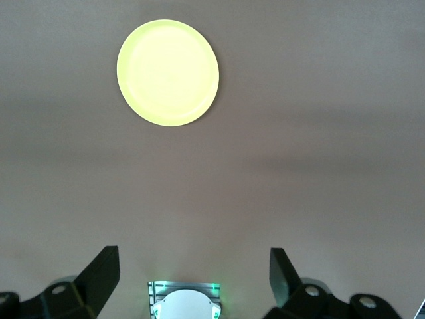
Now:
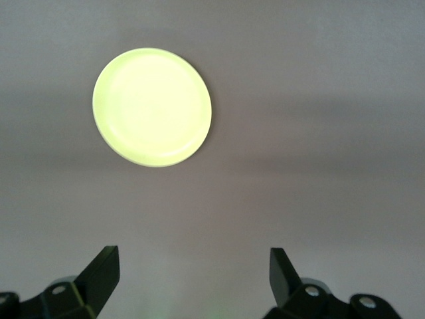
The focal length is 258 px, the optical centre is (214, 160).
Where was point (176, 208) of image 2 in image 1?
[183, 167]
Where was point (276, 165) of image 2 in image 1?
[273, 130]
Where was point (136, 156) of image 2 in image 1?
[151, 117]
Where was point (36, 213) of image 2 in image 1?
[59, 168]
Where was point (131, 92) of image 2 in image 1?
[150, 59]
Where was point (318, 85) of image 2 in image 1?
[311, 59]
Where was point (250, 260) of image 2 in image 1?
[246, 219]
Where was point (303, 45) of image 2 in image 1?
[300, 23]
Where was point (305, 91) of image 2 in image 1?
[299, 64]
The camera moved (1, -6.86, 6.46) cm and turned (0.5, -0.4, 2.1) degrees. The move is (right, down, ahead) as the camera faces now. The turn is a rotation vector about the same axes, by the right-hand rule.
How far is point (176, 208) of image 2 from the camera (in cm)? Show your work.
Same point in image 1: (183, 167)
Lens distortion: small
Corrected for the turn = (183, 167) rotated by (-0.5, 0.4, -2.1) degrees = (185, 170)
Shift in y = 170 - 208 = -38 px
Pixels from centre = 170 - 160 = 10 px
Depth = (focal length * move down - pixels from centre * move ahead) / shift = (258 * (-6.86) - 10 * 6.46) / (-38) = (-1769.88 - 64.6) / (-38) = -1834.48 / (-38) = 48.3 cm
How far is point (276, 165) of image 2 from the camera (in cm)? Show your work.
Same point in image 1: (273, 130)
Lens distortion: small
Corrected for the turn = (273, 130) rotated by (-0.5, 0.4, -2.1) degrees = (274, 130)
Shift in y = 130 - 165 = -35 px
Pixels from centre = 130 - 160 = -30 px
Depth = (focal length * move down - pixels from centre * move ahead) / shift = (258 * (-6.86) - (-30) * 6.46) / (-35) = (-1769.88 - (-193.8)) / (-35) = -1576.08 / (-35) = 45.0 cm
